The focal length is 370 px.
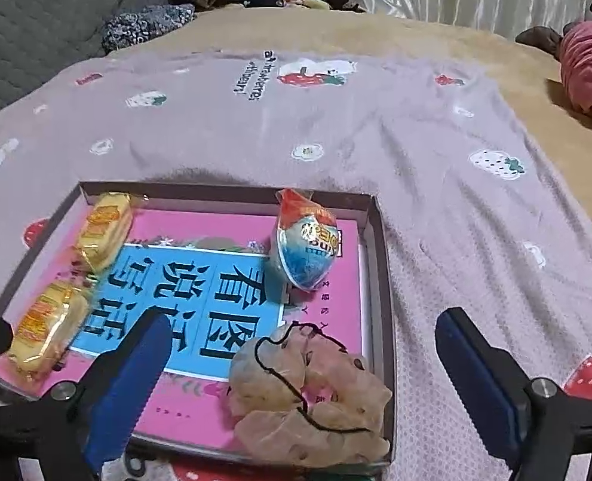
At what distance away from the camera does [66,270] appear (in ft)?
0.961

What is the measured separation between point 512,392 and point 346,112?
47.0cm

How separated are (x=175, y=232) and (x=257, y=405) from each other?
19.9cm

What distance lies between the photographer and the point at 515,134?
462 mm

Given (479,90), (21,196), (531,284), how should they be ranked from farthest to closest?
1. (479,90)
2. (21,196)
3. (531,284)

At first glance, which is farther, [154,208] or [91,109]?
[91,109]

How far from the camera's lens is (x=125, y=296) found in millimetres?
276

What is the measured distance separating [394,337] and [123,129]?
1.451 feet

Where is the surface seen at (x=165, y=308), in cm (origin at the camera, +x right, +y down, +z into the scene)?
(-10.0, 5.3, 26.7)

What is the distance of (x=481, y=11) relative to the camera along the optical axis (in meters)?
1.921

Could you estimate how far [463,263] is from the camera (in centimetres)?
29.6

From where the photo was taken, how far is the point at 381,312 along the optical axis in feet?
0.836

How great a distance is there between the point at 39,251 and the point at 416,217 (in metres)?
0.359

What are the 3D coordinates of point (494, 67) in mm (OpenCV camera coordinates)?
(513, -438, 770)

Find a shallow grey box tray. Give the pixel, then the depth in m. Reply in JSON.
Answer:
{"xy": [383, 272], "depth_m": 0.267}

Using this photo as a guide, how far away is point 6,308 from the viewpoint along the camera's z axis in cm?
23.6

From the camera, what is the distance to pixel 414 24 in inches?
43.35

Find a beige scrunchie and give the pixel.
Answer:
(309,398)

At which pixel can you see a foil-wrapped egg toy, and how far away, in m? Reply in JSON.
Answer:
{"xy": [306, 244], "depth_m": 0.260}

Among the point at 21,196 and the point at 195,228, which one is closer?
the point at 195,228
